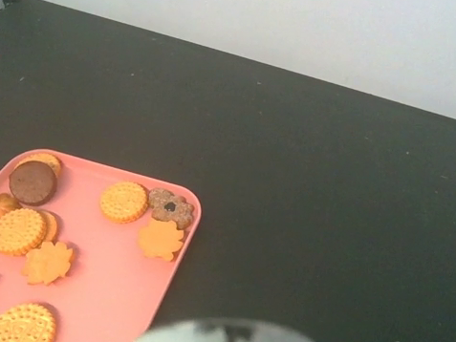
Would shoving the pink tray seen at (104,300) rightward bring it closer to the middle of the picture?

yes

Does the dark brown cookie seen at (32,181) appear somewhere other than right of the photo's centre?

yes

